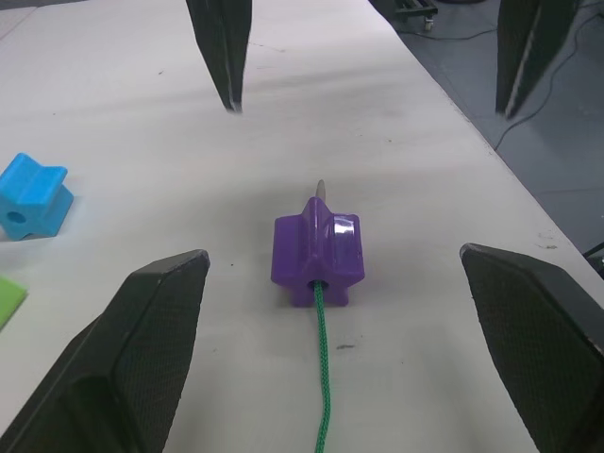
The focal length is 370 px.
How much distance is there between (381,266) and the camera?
5.94 inches

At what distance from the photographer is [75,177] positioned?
21.4cm

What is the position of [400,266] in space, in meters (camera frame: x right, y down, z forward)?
(0.040, 0.016, 0.150)

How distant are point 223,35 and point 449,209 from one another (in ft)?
0.40

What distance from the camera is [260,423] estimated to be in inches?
4.43

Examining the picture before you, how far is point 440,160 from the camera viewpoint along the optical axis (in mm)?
196

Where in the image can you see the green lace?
(325, 378)

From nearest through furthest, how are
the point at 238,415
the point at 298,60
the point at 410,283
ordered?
the point at 238,415 → the point at 410,283 → the point at 298,60

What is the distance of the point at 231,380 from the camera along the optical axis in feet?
0.40

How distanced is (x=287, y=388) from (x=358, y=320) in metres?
0.04

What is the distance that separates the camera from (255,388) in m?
0.12

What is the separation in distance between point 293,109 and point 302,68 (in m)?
0.06

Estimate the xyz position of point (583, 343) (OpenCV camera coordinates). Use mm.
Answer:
(45, 19, 59)

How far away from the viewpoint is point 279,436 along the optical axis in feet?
0.36

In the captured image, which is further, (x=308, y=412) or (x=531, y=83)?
(x=308, y=412)

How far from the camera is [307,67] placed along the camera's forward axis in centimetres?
28.8

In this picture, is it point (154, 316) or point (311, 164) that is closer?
point (154, 316)

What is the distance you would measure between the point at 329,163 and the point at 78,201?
0.449ft
